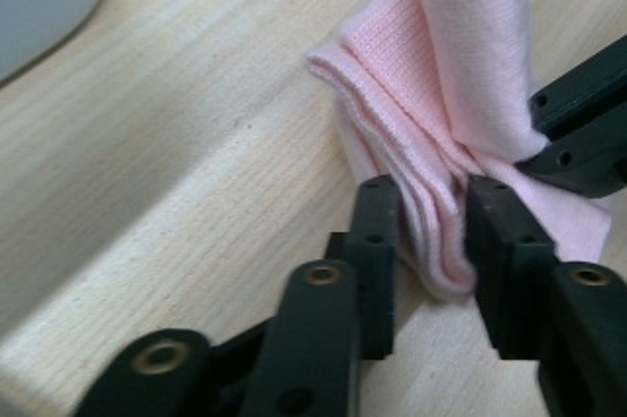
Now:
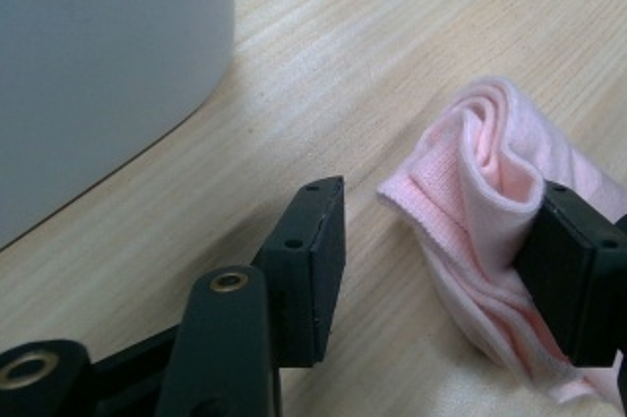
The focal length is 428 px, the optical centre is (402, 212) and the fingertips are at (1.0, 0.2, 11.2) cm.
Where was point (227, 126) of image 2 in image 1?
[113, 51]
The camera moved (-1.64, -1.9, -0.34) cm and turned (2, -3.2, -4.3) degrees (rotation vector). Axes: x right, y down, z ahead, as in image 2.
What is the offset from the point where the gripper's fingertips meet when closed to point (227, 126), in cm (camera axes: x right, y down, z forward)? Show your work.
Same point in image 1: (113, 51)
Lens distortion: small
Corrected for the turn = (113, 51) rotated by (-2, 3.2, 4.3) degrees = (161, 54)
Shift in y = 54 - 126 = -72 px
Pixels from centre = 54 - 212 = -158 px
Depth = (focal length · move down - pixels from centre · move ahead) / shift = (428 · (-1.9) - (-158) · (-0.34)) / (-72) = (-813.2 - 53.72) / (-72) = -866.92 / (-72) = 12.0 cm
Right of the camera = (x - centre x) · depth / focal length = (227 - 402) · 12.0 / 428 = -4.9 cm
Down from the camera = (y - centre y) · depth / focal length = (126 - 212) · 12.0 / 428 = -2.4 cm
From the fingertips = (right, down, depth) - fingertips = (-4.9, -2.4, 12.0) - (1.0, 0.2, 11.2) = (-5.9, -2.6, 0.8) cm
Would closing now pinch that exact spot? no
